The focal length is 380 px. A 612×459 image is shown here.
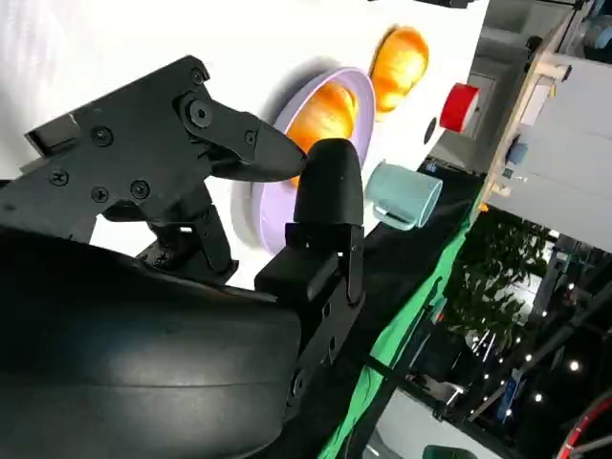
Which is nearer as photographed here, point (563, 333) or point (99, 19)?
point (99, 19)

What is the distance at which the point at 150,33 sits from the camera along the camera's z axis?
0.619 ft

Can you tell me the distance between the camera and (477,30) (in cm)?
71.4

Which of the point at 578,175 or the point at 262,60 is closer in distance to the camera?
the point at 262,60

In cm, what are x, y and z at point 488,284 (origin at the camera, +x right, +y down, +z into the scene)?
(185.9, 52.5, 381.0)

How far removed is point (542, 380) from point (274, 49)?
5.315 meters

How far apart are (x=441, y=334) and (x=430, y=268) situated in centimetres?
244.6

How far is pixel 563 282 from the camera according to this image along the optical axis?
14.233 feet

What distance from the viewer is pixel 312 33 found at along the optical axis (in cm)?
29.9

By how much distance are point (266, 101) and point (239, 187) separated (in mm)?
71

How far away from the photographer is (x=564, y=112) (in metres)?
1.795

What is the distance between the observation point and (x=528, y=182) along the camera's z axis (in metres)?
2.136

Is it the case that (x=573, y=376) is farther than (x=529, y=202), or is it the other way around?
(x=573, y=376)

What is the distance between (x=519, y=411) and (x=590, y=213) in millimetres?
3394

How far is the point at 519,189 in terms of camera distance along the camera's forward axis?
7.208 ft

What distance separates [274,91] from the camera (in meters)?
0.292

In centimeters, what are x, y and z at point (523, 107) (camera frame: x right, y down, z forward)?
(97.6, -56.5, 166.8)

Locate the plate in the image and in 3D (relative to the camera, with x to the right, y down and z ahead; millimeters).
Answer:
(359,82), at (52, -147, 364)
